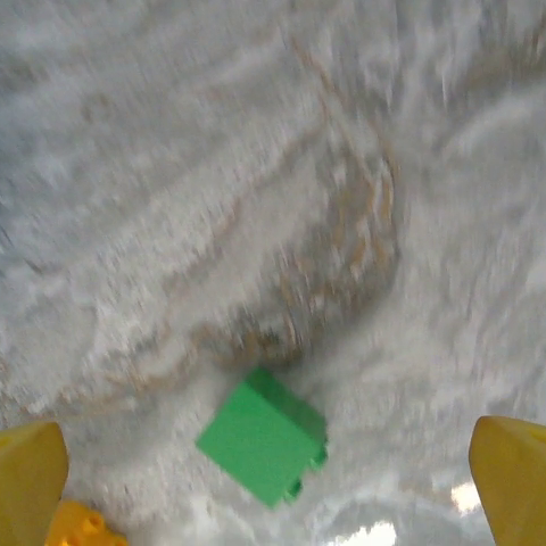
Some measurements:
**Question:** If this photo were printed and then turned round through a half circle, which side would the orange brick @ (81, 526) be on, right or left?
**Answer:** right

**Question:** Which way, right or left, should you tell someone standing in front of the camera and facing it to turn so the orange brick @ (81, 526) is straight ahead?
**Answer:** right

